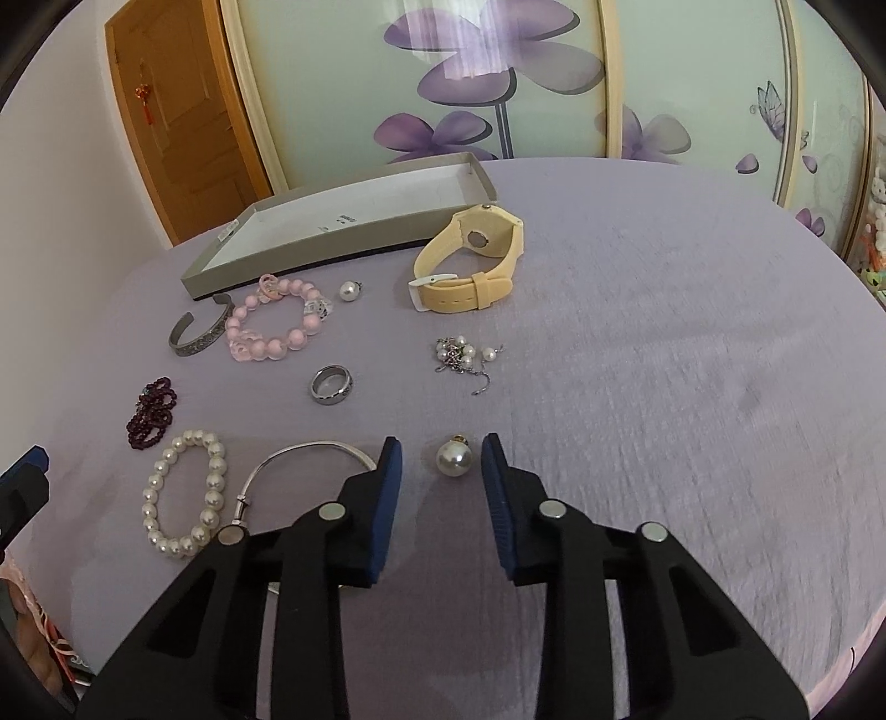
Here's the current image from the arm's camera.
[INFO] the silver pearl pendant at (453,456) span across: 1.4 cm
[INFO] the yellow watch z-depth: 20.9 cm
[INFO] true distance the yellow watch at (487,231) to the silver pearl pendant at (453,456): 14.8 cm
